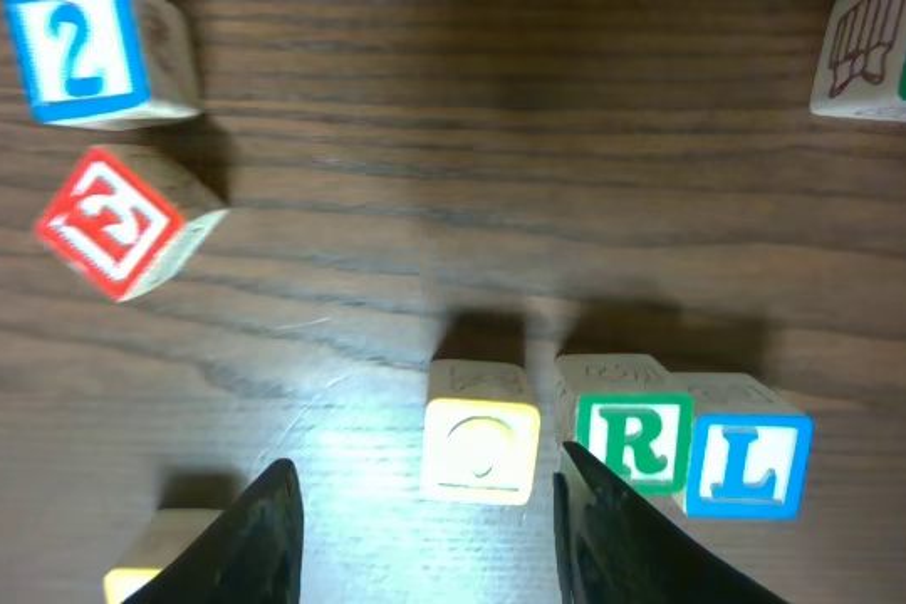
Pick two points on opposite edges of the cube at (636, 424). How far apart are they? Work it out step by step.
Actual size ≈ 2.9 cm
Edges: (576, 424), (690, 424)
Size in the image = 690 - 576 = 114 px
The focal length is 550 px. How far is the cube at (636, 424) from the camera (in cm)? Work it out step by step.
Distance = focal length * actual size / size in the image = 550 * 2.9 / 114 = 14.0 cm
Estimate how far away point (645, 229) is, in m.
0.160
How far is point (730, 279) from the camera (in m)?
0.162
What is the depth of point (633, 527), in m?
0.066
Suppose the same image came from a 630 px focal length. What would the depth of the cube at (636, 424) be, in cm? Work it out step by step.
Distance = focal length * actual size / size in the image = 630 * 2.9 / 114 = 16.0 cm
